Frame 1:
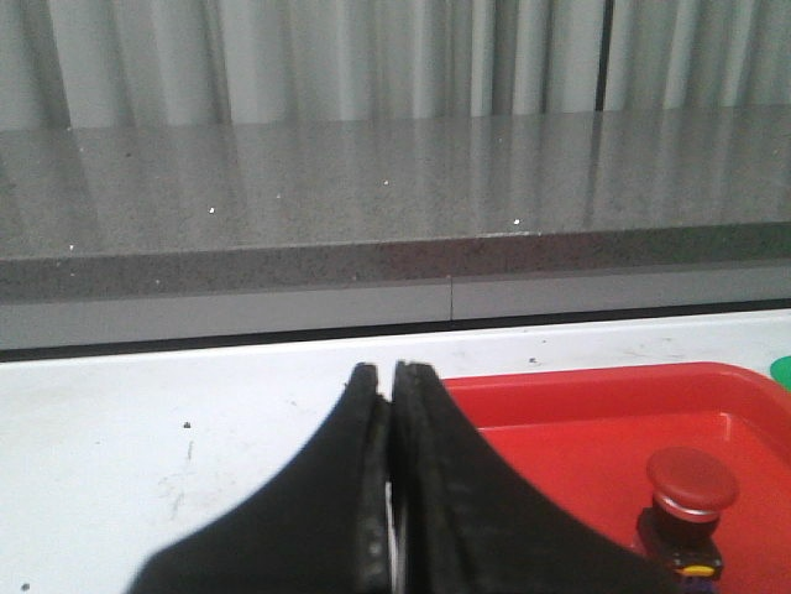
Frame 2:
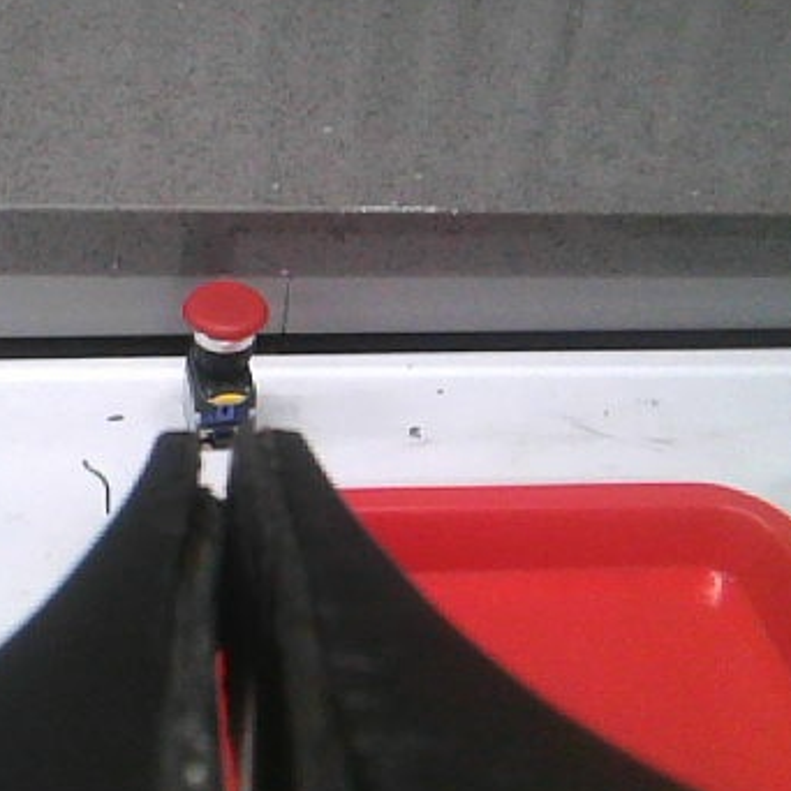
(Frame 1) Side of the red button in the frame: right.
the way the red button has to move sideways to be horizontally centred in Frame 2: right.
